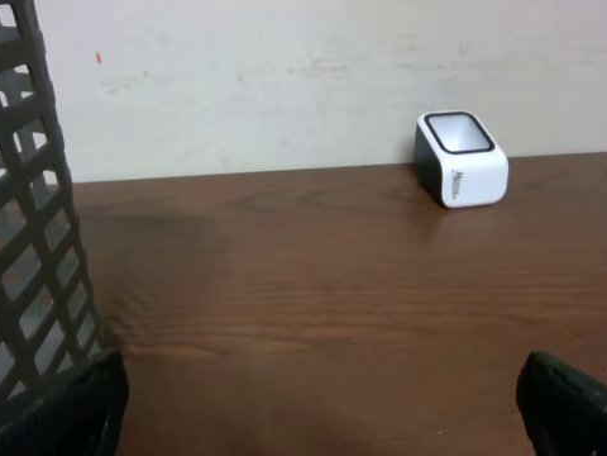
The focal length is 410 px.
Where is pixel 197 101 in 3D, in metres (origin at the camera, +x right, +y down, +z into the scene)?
(-0.143, -0.171, 0.563)

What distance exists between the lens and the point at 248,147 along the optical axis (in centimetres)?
60.2

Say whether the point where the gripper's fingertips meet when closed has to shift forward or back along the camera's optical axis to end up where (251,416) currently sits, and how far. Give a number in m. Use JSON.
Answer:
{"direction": "forward", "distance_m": 0.172}

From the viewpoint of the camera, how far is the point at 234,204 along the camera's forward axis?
52.1 cm

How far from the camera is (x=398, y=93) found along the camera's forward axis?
58.2 cm

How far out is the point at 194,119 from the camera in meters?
0.574

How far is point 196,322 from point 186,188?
266 mm

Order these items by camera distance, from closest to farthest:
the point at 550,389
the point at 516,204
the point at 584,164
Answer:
the point at 550,389 < the point at 516,204 < the point at 584,164

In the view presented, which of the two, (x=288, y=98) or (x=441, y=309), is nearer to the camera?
(x=441, y=309)

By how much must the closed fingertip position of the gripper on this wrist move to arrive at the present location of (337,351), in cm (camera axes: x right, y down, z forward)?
(2.3, 6.0, 21.6)

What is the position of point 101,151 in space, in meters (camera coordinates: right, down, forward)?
(-0.283, -0.108, 0.585)

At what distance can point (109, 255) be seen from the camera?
0.433 metres

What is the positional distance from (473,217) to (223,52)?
37.8 centimetres

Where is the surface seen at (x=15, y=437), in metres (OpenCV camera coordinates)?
(-0.047, 0.034, 0.068)

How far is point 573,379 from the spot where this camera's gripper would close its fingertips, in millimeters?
53

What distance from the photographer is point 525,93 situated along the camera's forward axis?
599 mm

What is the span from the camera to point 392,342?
1.040ft

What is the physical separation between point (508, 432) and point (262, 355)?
174mm

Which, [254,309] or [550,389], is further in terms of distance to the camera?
[254,309]

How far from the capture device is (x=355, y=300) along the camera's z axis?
0.361 m

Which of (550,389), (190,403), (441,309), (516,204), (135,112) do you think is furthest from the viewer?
(135,112)

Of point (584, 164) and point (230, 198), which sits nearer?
point (230, 198)

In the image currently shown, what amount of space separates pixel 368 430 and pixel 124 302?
23.7cm

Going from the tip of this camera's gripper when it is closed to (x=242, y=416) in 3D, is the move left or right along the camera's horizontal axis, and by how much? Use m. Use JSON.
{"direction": "left", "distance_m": 0.042}

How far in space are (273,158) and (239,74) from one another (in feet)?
0.418

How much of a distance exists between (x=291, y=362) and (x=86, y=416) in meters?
0.227

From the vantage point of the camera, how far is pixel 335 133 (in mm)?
603
